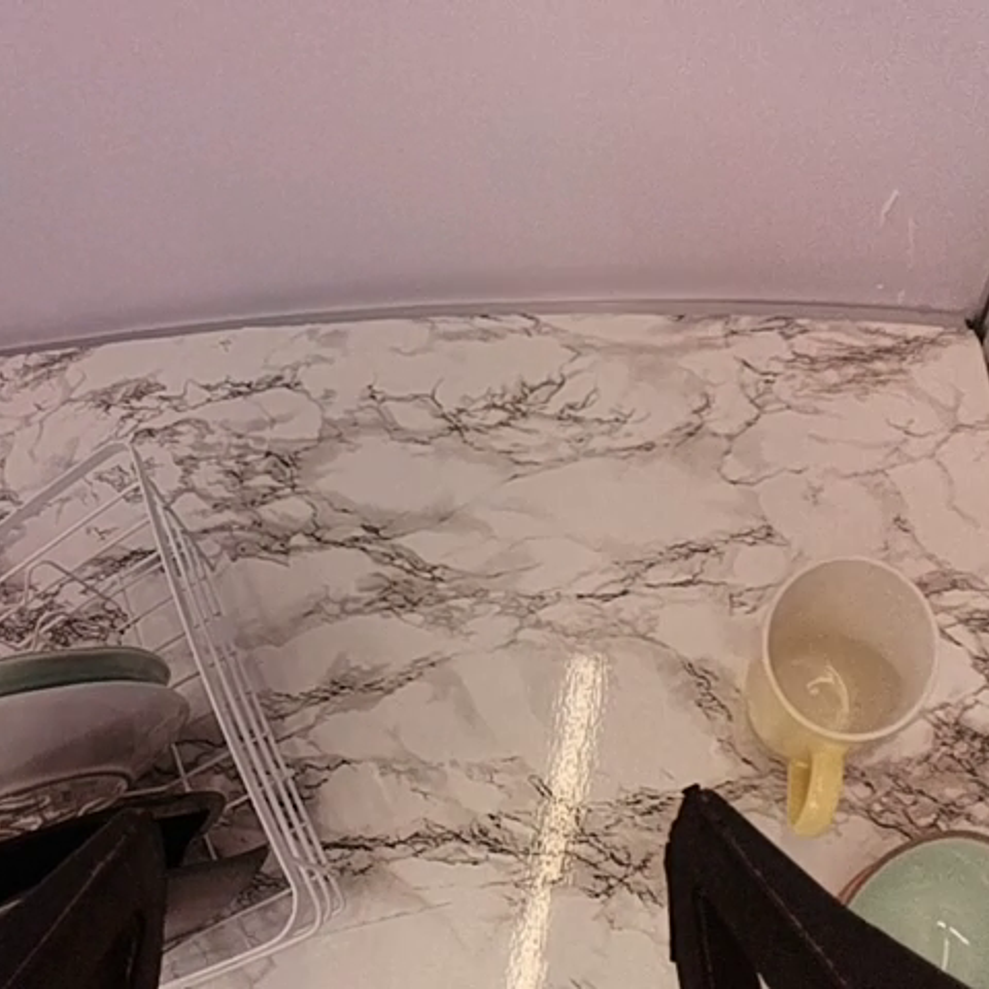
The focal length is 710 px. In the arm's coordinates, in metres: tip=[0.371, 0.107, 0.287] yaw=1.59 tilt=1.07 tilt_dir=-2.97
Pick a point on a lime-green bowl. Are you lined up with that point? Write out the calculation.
Lime-green bowl: at (952, 897)
Going straight down, the gripper lands at: (560, 889)
Gap right in the picture ≈ 0.181 m
Gap up in the picture ≈ -0.041 m
Picture right, in the arm's axes = (cos(yaw), sin(yaw)) = (cos(1.59), sin(1.59)) = (-0.019, 1.000)
Picture up, in the arm's axes = (-sin(yaw), cos(yaw)) = (-1.000, -0.019)
Move = gap right × picture right + gap up × picture up = 0.181 × (-0.019, 1.000) + (-0.041) × (-1.000, -0.019) = (0.038, 0.182) m
New position = tip + move = (0.371, 0.107) + (0.038, 0.182) = (0.409, 0.289) m
Distance to move = √(0.038² + 0.182²) = 0.186 m
Lined up (within 0.02 m)? 0.186 ≥ 0.02, so no
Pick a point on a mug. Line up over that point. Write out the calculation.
Mug: at (839, 678)
Going straight down, the gripper lands at: (560, 889)
Gap right in the picture ≈ 0.160 m
Gap up in the picture ≈ 0.084 m
Picture right, in the arm's axes = (cos(yaw), sin(yaw)) = (cos(1.59), sin(1.59)) = (-0.019, 1.000)
Picture up, in the arm's axes = (-sin(yaw), cos(yaw)) = (-1.000, -0.019)
Move = gap right × picture right + gap up × picture up = 0.160 × (-0.019, 1.000) + 0.084 × (-1.000, -0.019) = (-0.087, 0.158) m
New position = tip + move = (0.371, 0.107) + (-0.087, 0.158) = (0.284, 0.265) m
Distance to move = √((-0.087)² + 0.158²) = 0.180 m
Lined up before moving (within 0.02 m)? 0.180 ≥ 0.02, so no
